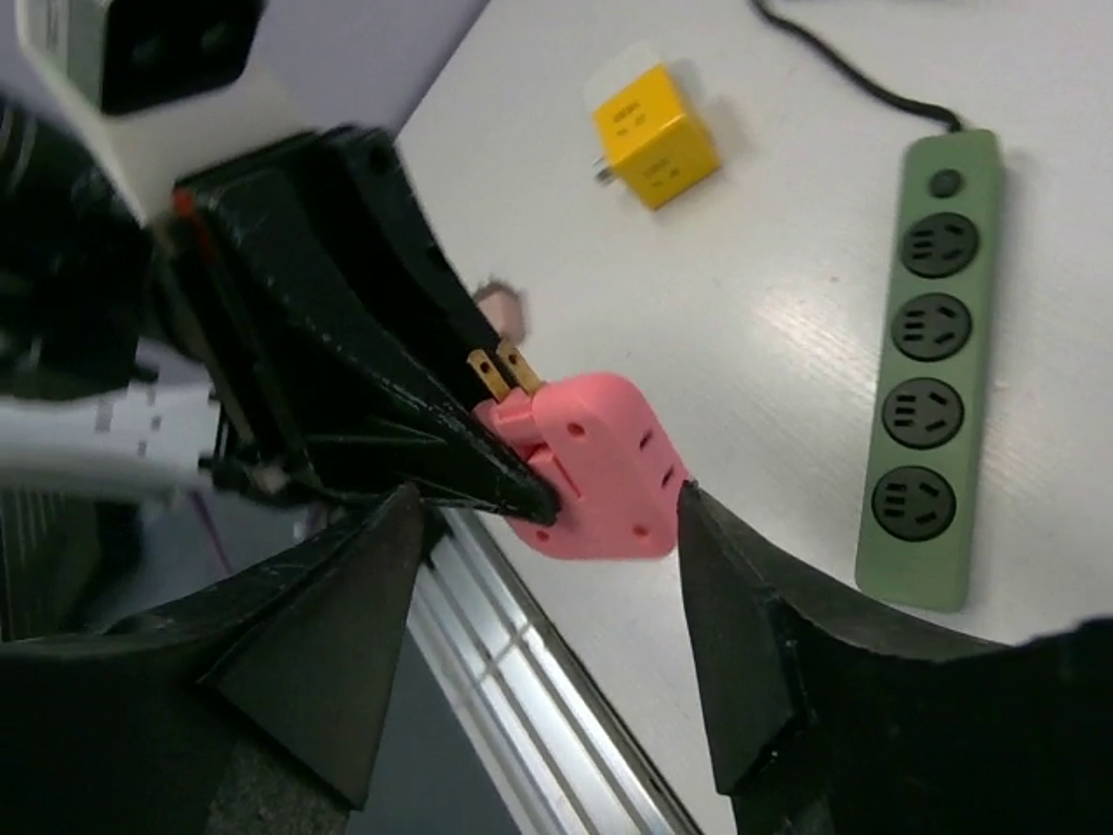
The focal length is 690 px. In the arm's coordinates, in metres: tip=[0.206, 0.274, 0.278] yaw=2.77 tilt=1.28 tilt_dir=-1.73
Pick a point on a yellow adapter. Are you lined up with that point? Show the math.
Yellow adapter: pixel (658, 148)
Where the gripper would land if lowered straight down: (651, 529)
Offset right in the image: about -0.076 m
Offset up in the image: about 0.280 m
Image right, in the arm's axes = (cos(yaw), sin(yaw)) = (cos(2.77), sin(2.77)) = (-0.932, 0.363)
Image up, in the arm's axes = (-sin(yaw), cos(yaw)) = (-0.363, -0.932)
Move = offset right * image right + offset up * image up = -0.076 * (-0.932, 0.363) + 0.280 * (-0.363, -0.932) = (-0.031, -0.289) m
Target = tip + move = (0.206, 0.274) + (-0.031, -0.289) = (0.175, -0.015) m
Length of the move = sqrt((-0.031)^2 + (-0.289)^2) = 0.291 m
Lined up (within 0.02 m)? 0.291 >= 0.02, so no
